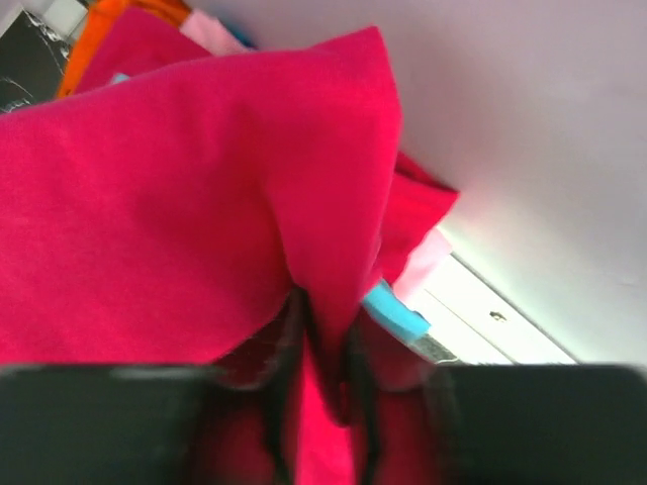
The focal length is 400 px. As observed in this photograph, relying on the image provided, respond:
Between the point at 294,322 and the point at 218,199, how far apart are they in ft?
0.166

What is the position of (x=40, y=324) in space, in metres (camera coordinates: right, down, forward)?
(-0.097, 0.026, 0.133)

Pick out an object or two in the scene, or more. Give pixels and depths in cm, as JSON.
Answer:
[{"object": "crimson t-shirt", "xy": [202, 202], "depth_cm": 13.1}]

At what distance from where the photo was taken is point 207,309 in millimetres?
140

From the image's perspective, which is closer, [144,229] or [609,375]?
[609,375]

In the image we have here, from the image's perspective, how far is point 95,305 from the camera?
0.134 m

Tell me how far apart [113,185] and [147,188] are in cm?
1.1

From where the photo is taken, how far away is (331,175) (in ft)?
0.376

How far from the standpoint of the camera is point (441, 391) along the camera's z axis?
33 mm

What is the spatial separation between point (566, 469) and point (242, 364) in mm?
62

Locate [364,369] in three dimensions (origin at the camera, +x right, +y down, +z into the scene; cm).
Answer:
(0.7, 2.4, 7.8)

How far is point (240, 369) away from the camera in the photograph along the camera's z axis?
0.077 metres

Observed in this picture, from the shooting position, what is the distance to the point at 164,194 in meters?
0.129

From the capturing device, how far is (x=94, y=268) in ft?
0.432

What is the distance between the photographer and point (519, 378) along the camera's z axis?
33 millimetres

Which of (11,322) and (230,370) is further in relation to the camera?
(11,322)

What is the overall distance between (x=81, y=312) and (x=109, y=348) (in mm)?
15

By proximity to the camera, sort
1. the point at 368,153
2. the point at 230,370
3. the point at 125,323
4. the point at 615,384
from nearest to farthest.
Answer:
1. the point at 615,384
2. the point at 230,370
3. the point at 368,153
4. the point at 125,323
